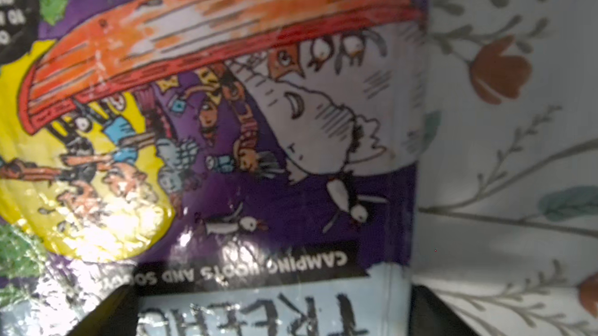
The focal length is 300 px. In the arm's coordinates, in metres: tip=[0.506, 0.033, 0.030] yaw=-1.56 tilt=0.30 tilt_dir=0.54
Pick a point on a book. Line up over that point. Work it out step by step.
Book: at (231, 100)
Spot straight below the gripper: (273, 302)
Gap right in the picture ≈ -0.008 m
Gap up in the picture ≈ 0.060 m
Picture right, in the arm's axes = (cos(yaw), sin(yaw)) = (cos(-1.56), sin(-1.56)) = (0.011, -1.000)
Picture up, in the arm's axes = (-sin(yaw), cos(yaw)) = (1.000, 0.011)
Move = gap right × picture right + gap up × picture up = -0.008 × (0.011, -1.000) + 0.060 × (1.000, 0.011) = (0.060, 0.009) m
Target = tip + move = (0.506, 0.033) + (0.060, 0.009) = (0.566, 0.042) m
Length of the move = √(0.060² + 0.009²) = 0.061 m
Lined up before moving (within 0.02 m)? 0.061 ≥ 0.02, so no
